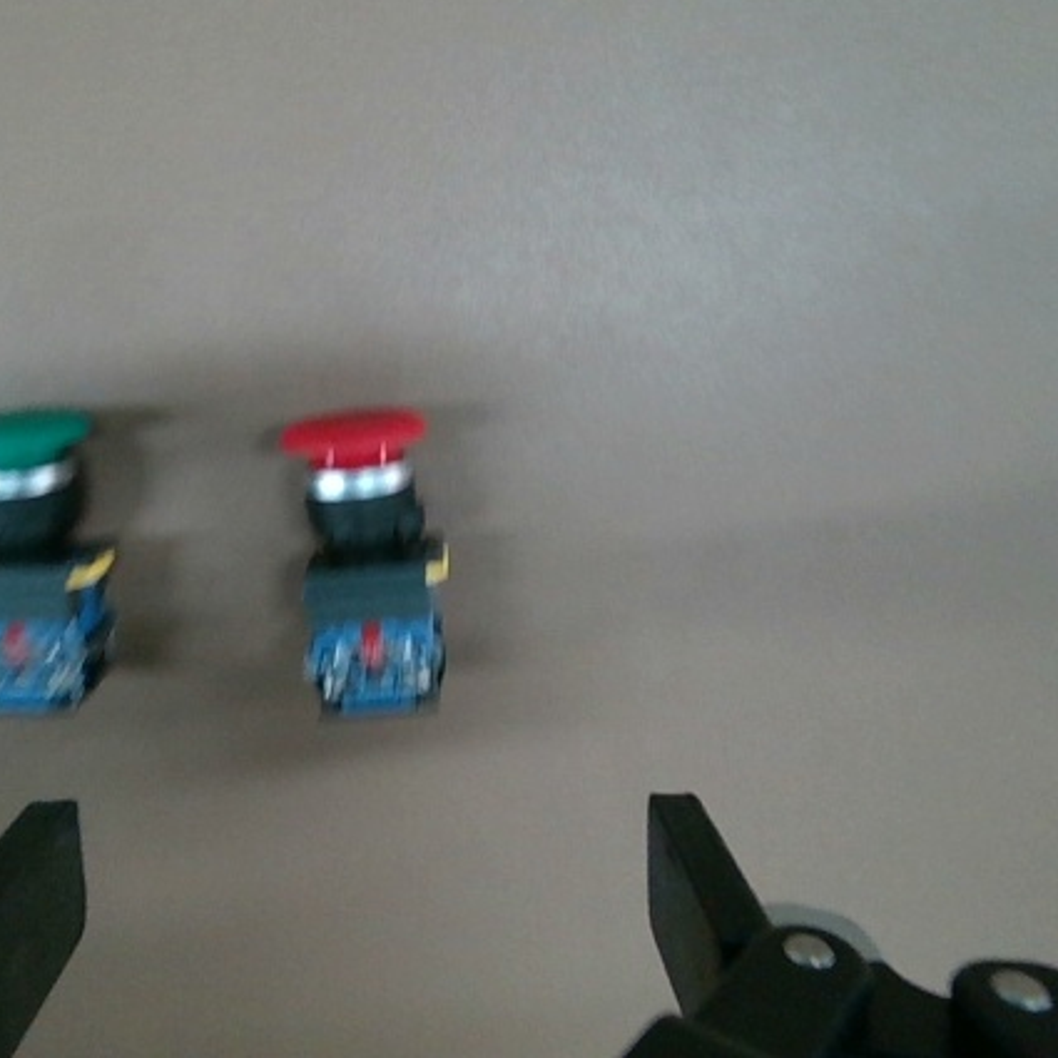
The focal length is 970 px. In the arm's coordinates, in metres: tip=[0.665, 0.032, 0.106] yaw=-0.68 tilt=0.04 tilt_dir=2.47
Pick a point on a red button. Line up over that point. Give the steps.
Red button: pixel (367, 576)
Spot straight below the gripper: (397, 649)
Error right in the picture ≈ -0.008 m
Error up in the picture ≈ 0.019 m
Picture right, in the arm's axes = (cos(yaw), sin(yaw)) = (cos(-0.68), sin(-0.68)) = (0.778, -0.629)
Picture up, in the arm's axes = (-sin(yaw), cos(yaw)) = (0.629, 0.778)
Move = error right · picture right + error up · picture up = -0.008 · (0.778, -0.629) + 0.019 · (0.629, 0.778) = (0.006, 0.020) m
Target = tip + move = (0.665, 0.032) + (0.006, 0.020) = (0.671, 0.052) m
Distance to move = √(0.006² + 0.020²) = 0.021 m
Lined up before moving (within 0.02 m)? 0.021 ≥ 0.02, so no
